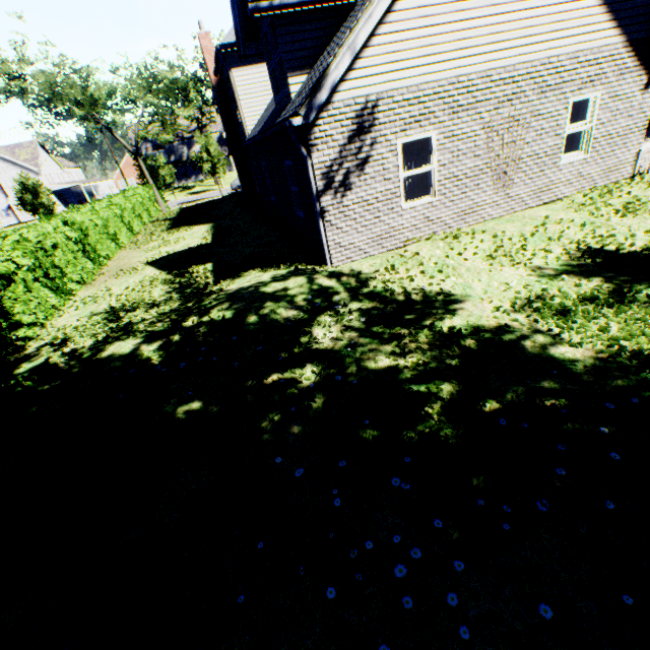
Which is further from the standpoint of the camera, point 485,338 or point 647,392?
point 485,338

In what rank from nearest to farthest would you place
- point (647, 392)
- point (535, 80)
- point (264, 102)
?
point (647, 392), point (535, 80), point (264, 102)

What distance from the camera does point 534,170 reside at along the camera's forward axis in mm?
9047

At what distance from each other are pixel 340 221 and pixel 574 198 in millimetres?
7097

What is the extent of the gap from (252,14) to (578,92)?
828cm

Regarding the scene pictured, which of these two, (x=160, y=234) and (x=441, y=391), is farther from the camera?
(x=160, y=234)

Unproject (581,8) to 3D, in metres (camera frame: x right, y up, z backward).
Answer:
(5.97, 7.37, -7.57)

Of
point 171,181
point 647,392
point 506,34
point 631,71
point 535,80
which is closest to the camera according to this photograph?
point 647,392

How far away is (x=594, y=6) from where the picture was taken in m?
7.64

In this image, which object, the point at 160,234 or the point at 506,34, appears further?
the point at 160,234

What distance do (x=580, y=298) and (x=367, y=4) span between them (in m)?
6.37

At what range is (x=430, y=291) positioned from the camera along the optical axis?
6.37 meters

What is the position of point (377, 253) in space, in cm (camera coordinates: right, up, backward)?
(139, 191, -866)

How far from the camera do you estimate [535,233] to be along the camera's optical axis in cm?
755

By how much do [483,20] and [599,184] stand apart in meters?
6.20

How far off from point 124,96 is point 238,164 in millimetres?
17766

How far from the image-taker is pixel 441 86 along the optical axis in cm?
736

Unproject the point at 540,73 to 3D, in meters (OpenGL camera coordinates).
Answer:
(5.27, 6.14, -7.93)

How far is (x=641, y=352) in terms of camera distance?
395 cm

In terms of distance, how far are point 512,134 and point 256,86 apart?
11.5 meters

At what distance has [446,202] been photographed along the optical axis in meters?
8.64

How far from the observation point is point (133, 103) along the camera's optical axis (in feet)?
103

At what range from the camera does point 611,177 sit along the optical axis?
999cm
